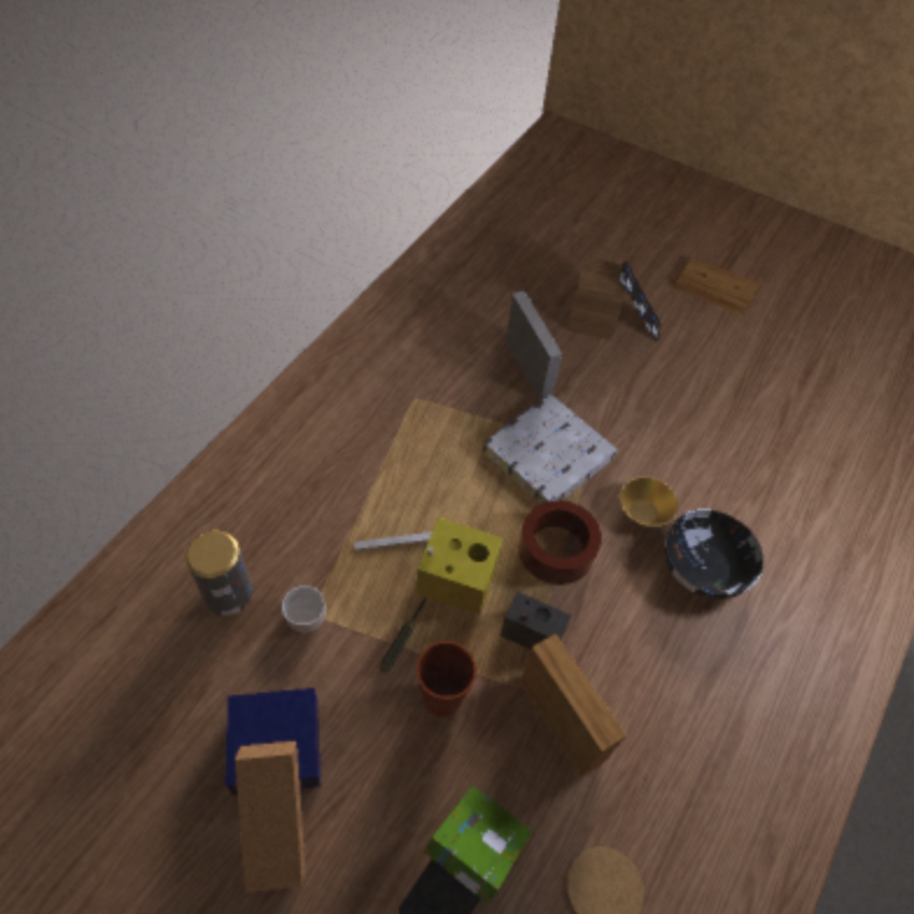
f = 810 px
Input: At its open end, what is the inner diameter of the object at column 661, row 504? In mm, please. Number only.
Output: 79
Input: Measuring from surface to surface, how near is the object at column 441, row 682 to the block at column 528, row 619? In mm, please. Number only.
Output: 83
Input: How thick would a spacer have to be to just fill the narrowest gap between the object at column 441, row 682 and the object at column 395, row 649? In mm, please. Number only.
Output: 49
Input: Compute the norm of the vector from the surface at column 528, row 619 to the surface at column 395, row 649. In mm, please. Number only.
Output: 177
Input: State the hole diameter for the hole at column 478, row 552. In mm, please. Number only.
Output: 29
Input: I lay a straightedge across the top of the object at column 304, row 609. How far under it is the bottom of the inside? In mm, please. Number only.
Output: 24
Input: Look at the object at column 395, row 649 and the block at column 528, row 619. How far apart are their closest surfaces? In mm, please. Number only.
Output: 108
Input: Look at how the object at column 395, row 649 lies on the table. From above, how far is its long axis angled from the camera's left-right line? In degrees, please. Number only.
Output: 63
